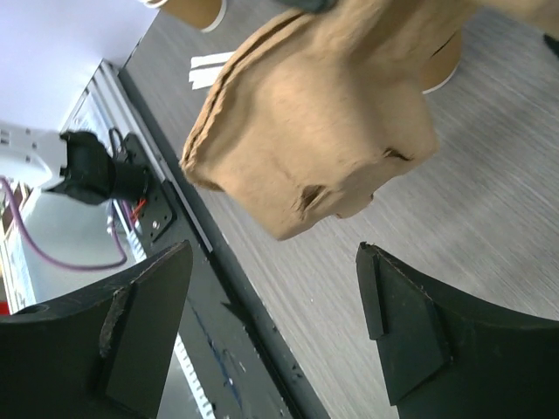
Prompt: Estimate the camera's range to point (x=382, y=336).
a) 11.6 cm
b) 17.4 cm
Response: a

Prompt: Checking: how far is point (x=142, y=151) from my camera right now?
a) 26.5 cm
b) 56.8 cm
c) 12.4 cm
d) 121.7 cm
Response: b

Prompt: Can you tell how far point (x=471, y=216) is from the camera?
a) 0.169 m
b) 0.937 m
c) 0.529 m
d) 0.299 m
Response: d

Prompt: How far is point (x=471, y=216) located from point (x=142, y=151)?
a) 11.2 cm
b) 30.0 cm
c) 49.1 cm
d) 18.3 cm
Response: c

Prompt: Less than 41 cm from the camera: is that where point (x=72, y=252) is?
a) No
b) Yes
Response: a

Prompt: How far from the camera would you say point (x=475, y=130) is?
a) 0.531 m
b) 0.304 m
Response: b

